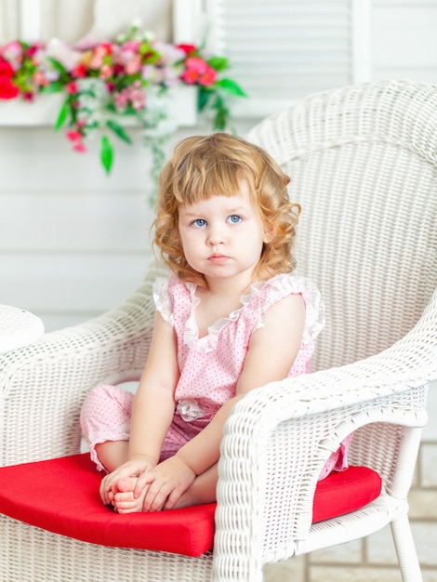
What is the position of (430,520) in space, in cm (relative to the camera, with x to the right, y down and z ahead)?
(57, 61, 420)

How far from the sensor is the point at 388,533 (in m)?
4.18

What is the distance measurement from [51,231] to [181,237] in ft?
5.41

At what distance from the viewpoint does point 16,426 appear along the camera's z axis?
288cm

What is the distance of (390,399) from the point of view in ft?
8.25

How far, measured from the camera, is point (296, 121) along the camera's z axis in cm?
336

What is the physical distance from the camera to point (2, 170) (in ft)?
14.2

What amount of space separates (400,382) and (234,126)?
1.88 metres

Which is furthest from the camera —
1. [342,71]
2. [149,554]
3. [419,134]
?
[342,71]

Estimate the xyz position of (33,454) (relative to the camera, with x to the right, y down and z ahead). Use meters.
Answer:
(-0.35, 0.31, 2.93)

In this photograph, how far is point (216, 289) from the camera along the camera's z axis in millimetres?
2947

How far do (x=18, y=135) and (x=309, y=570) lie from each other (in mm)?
1418

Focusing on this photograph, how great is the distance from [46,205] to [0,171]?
6.1 inches

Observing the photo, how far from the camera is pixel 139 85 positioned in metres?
3.98

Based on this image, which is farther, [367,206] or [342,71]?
[342,71]

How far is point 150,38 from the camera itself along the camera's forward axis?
13.0 ft

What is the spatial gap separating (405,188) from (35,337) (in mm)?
1024

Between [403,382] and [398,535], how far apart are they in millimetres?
520

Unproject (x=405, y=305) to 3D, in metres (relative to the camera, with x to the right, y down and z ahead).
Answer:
(0.36, 0.03, 3.05)

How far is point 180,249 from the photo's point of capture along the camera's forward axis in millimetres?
2971

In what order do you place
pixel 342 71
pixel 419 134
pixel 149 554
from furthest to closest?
pixel 342 71, pixel 419 134, pixel 149 554

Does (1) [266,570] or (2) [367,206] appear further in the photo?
(1) [266,570]

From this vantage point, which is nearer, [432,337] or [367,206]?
[432,337]
